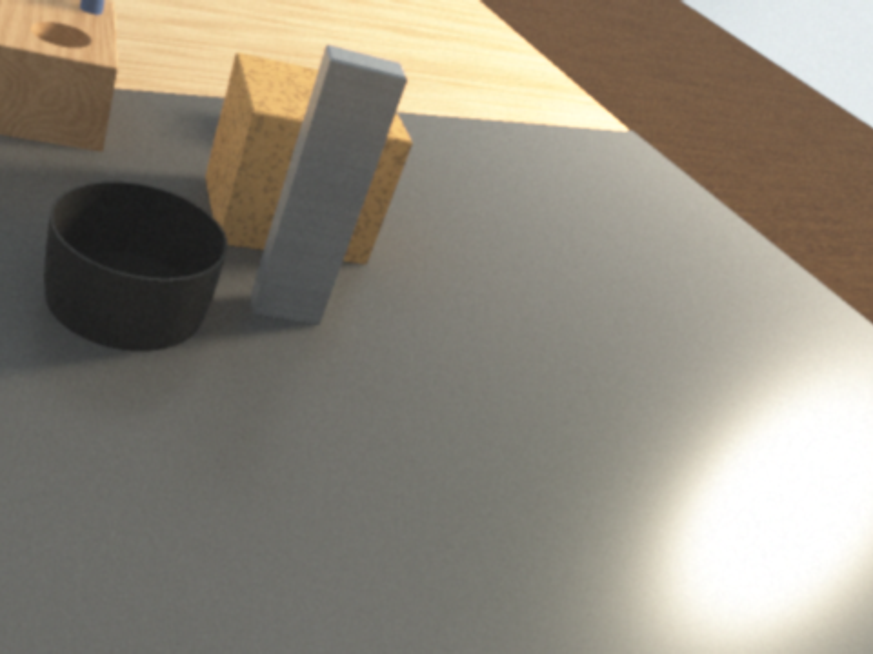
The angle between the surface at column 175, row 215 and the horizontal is 89 deg.
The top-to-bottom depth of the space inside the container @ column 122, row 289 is 31mm.
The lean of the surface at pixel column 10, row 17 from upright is 90 deg.
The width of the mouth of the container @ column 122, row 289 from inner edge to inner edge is 61mm.
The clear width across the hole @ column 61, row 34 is 26mm.
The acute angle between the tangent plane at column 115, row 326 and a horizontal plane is 85 deg.
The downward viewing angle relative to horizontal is 32 deg.
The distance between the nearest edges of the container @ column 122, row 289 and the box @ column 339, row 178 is 17mm.
